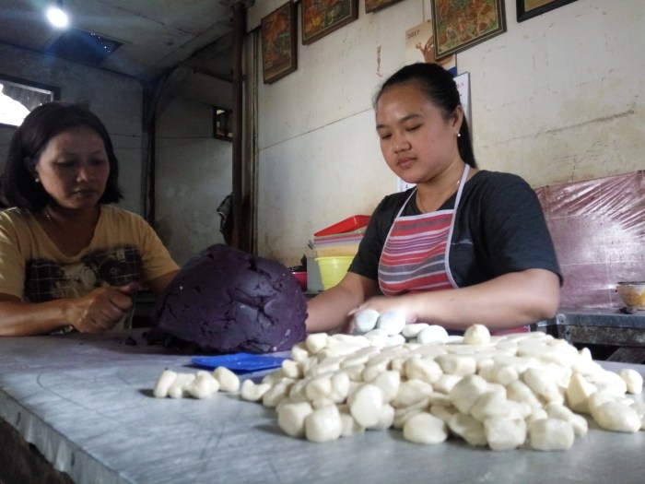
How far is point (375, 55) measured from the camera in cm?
324

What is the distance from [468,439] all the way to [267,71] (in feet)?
13.2

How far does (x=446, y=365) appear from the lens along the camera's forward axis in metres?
0.59

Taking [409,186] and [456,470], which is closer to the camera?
[456,470]

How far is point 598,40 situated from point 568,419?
2.18 metres

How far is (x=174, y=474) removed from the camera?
1.40 ft

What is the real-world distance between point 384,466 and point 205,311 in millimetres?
650

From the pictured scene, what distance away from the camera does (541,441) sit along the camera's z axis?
0.47 metres

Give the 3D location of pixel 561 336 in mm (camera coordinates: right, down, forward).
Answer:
(896, 352, 1852)

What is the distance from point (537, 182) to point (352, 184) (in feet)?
4.36

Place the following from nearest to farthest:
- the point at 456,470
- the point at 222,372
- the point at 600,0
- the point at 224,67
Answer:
the point at 456,470, the point at 222,372, the point at 600,0, the point at 224,67

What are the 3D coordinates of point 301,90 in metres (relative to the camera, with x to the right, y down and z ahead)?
(-0.16, -1.18, 3.85)

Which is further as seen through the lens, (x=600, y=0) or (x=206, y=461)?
(x=600, y=0)

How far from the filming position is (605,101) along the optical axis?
2127mm

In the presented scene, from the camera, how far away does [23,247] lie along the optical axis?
169 centimetres

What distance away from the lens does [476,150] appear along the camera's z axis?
2.64 meters

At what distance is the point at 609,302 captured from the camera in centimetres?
209

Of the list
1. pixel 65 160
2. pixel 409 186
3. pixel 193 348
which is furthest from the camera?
pixel 409 186

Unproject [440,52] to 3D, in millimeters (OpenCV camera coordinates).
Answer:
(665, -1066, 2775)

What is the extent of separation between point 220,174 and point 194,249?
1.00 metres

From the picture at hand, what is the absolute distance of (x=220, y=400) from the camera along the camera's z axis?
0.67 m

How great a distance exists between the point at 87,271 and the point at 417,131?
1270mm

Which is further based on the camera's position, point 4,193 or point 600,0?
point 600,0
